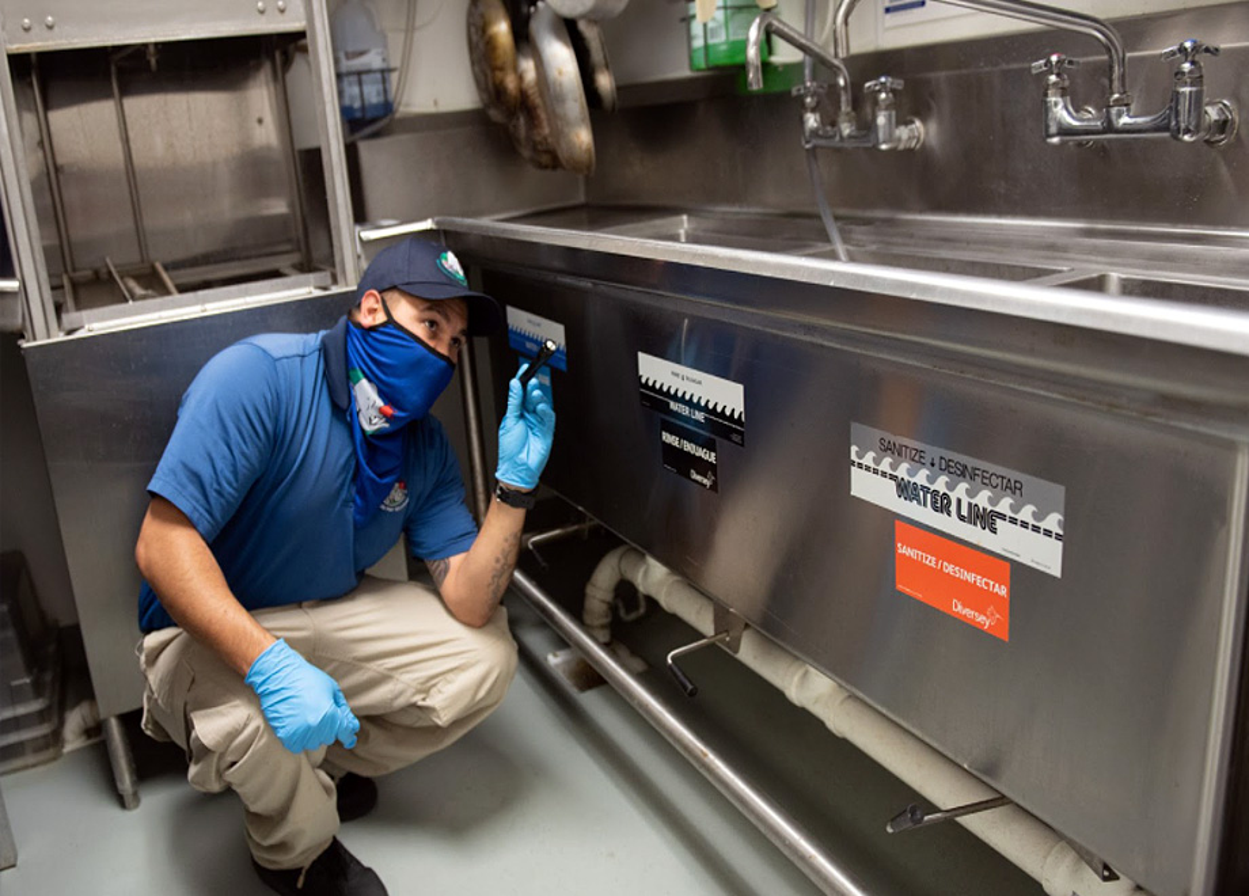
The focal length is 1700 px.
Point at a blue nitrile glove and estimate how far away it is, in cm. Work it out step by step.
Position in the image: (526, 432)
Edge pixels: (517, 488), (527, 364)
Span in pixels = √((527 - 517)² + (488 - 364)²) = 124 px
Real span ≈ 21.2 cm
Depth = focal length · real span / span in pixels = 1700 · 21.2 / 124 = 290.6 cm
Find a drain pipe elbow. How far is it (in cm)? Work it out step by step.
Position in the image: (604, 591)
Edge pixels: (591, 634), (621, 546)
Span in pixels = √((621 - 591)² + (634 - 546)²) = 93 px
Real span ≈ 18.4 cm
Depth = focal length · real span / span in pixels = 1700 · 18.4 / 93 = 336.3 cm
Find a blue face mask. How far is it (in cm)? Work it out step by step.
Position in the image: (387, 405)
Edge pixels: (363, 524), (384, 302)
Span in pixels = √((384 - 363)² + (524 - 302)²) = 223 px
Real span ≈ 36.3 cm
Depth = focal length · real span / span in pixels = 1700 · 36.3 / 223 = 276.7 cm
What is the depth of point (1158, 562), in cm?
207.6
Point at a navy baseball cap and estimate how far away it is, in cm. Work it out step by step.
Position in the image: (429, 280)
Edge pixels: (376, 255), (501, 312)
Span in pixels = √((501 - 376)² + (312 - 255)²) = 137 px
Real span ≈ 22.3 cm
Depth = focal length · real span / span in pixels = 1700 · 22.3 / 137 = 276.7 cm
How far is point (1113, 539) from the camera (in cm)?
211.0
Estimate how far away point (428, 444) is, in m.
3.00
